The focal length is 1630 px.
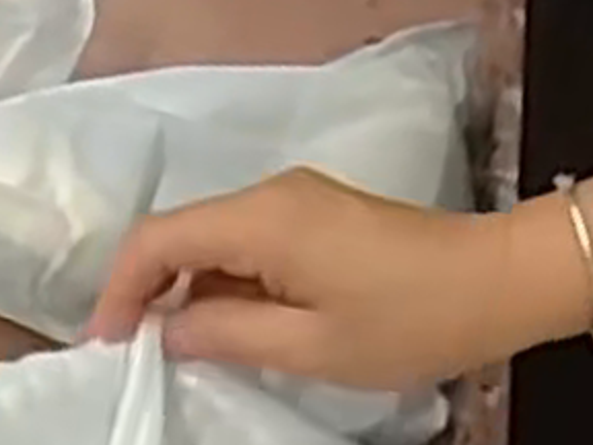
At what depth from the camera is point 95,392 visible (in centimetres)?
52.6

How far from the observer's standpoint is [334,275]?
50.0cm

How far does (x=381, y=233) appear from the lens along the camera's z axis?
50.4 centimetres

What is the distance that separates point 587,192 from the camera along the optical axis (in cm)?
50.2

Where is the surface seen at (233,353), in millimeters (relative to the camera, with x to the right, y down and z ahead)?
(-20, 41, 517)

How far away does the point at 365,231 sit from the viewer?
50.3cm

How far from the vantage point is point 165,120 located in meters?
0.649

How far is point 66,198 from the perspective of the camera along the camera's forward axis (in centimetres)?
62.4

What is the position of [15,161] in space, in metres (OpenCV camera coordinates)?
(-0.109, -0.023, 0.627)

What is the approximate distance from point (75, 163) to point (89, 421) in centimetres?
13.3

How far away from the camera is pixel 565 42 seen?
1.263 m

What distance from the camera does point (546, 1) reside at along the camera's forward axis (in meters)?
1.228

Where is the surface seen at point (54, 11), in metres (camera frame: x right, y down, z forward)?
(-0.102, -0.089, 0.680)
